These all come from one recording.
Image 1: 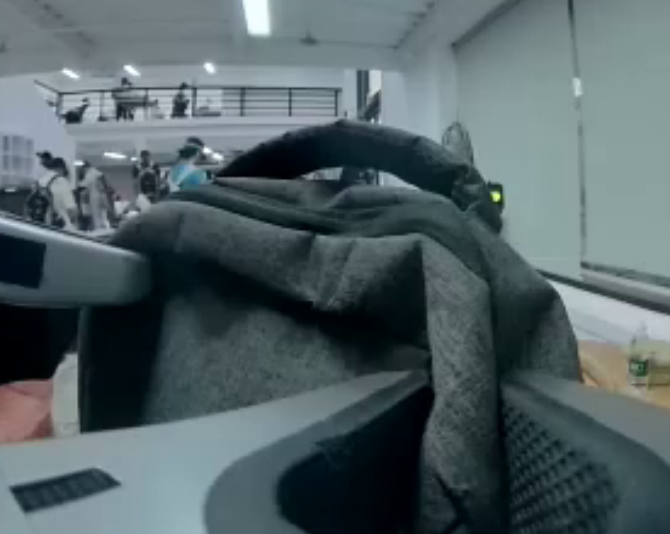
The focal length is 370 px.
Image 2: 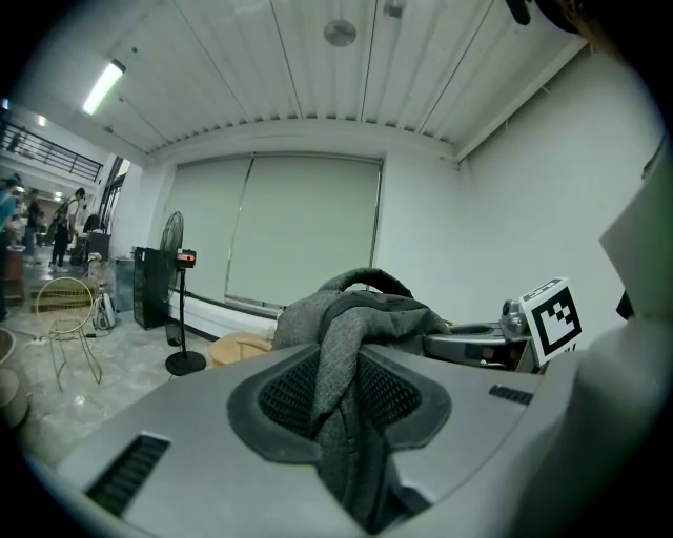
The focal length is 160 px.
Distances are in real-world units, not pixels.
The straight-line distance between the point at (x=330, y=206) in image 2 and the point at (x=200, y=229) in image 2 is two hundred twenty-six centimetres.
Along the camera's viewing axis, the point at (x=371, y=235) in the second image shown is two hundred fifteen centimetres out.
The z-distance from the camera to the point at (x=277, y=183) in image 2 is two hundred nineteen centimetres.
